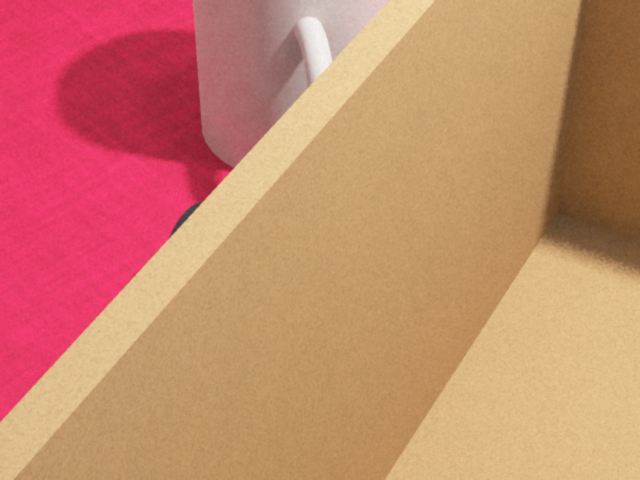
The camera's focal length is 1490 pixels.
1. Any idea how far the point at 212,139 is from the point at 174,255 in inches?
Measured point to point, the point at 212,139 and the point at 174,255 are 11.5 in apart.
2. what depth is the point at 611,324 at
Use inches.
Relative to the camera, the point at 611,324 sits at a depth of 20.3 in.
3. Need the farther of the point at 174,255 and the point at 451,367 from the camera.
Comparing the point at 174,255 with the point at 451,367, the object at greater depth is the point at 451,367.
